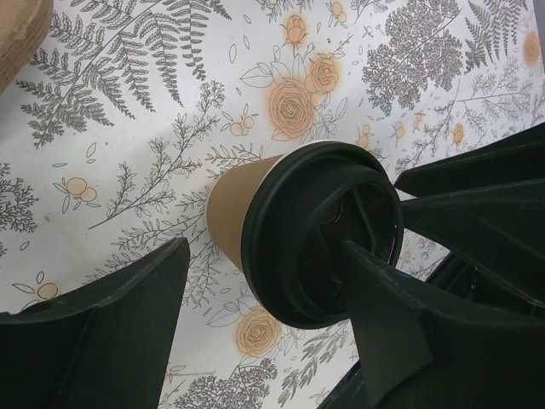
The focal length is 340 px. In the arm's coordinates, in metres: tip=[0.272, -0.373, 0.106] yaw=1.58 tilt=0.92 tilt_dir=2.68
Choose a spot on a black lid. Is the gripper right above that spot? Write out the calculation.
Black lid: pixel (328, 195)
Going straight down, the gripper lands at: (262, 247)
Error right in the picture ~ 0.013 m
Error up in the picture ~ 0.025 m
Picture right, in the arm's axes = (cos(yaw), sin(yaw)) = (cos(1.58), sin(1.58)) = (-0.009, 1.000)
Picture up, in the arm's axes = (-sin(yaw), cos(yaw)) = (-1.000, -0.009)
Move = error right * picture right + error up * picture up = 0.013 * (-0.009, 1.000) + 0.025 * (-1.000, -0.009) = (-0.025, 0.013) m
Goal = tip + move = (0.272, -0.373) + (-0.025, 0.013) = (0.247, -0.360) m
Length of the move = sqrt((-0.025)**2 + 0.013**2) = 0.028 m
Lined up (within 0.02 m)? 0.028 >= 0.02, so no
